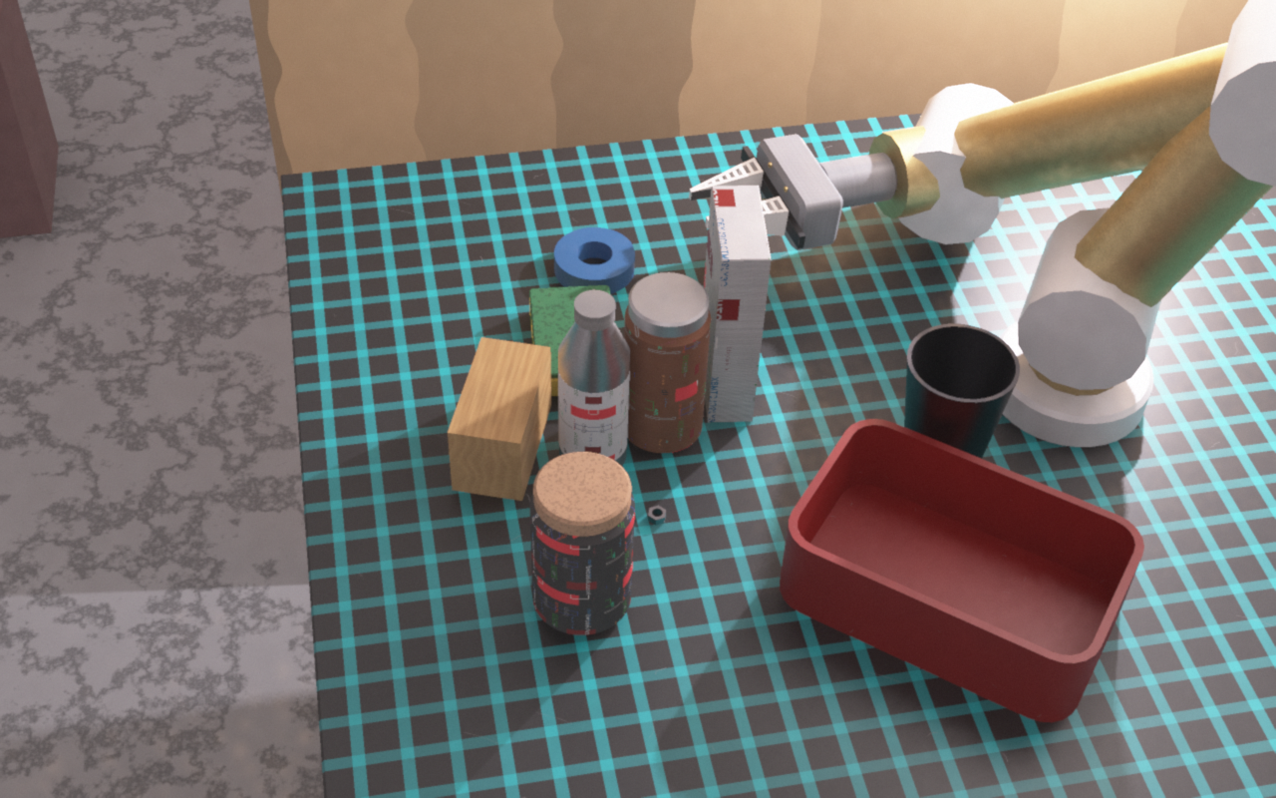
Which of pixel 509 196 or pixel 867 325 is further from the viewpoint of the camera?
pixel 509 196

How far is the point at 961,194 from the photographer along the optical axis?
1397mm

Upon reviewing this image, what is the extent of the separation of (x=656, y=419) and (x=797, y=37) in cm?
60.5

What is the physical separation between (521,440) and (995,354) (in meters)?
0.367

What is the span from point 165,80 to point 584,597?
2.147 m

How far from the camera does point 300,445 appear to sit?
50.70 inches

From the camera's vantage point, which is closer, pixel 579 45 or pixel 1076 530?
pixel 1076 530

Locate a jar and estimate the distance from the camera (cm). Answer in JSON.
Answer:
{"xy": [667, 361], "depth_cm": 121.1}

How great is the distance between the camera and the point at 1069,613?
1187 mm

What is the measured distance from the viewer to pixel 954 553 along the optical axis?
122.4 cm

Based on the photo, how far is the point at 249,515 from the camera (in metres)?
2.257

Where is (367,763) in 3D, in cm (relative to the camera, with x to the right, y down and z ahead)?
(-18.1, 24.4, 108.7)

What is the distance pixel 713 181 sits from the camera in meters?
1.387

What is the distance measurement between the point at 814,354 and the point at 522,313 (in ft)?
0.831

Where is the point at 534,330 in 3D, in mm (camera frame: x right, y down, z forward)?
(-86, -57, 1347)

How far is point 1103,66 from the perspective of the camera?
5.900 feet

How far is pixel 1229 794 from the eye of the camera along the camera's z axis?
1089 millimetres

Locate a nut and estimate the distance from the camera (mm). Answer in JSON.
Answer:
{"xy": [657, 519], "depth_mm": 1235}

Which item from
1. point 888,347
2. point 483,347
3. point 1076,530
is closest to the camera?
point 1076,530
